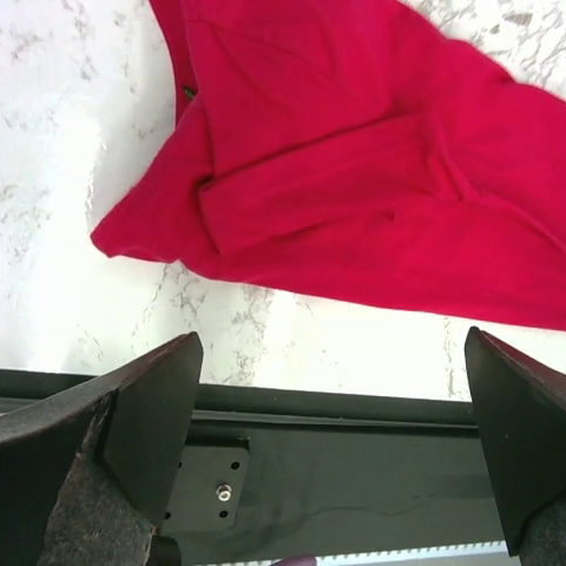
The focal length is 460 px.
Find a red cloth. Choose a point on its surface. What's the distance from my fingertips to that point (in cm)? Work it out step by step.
Where the fingertips would meet: pixel (330, 342), depth ≈ 14.9 cm
Red cloth: pixel (354, 158), depth ≈ 29.9 cm
Forward = object depth − fingertip depth = 29.9 − 14.9 = 15.0 cm
Right of the fingertips ≈ 1.4 cm
Down from the fingertips ≈ -10.0 cm
Distance = √(forward² + right² + down²) = √(15.0² + 1.4² + (-10.0)²) = 18.1 cm
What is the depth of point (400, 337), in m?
0.363
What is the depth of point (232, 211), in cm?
27.0
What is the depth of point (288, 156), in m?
0.281
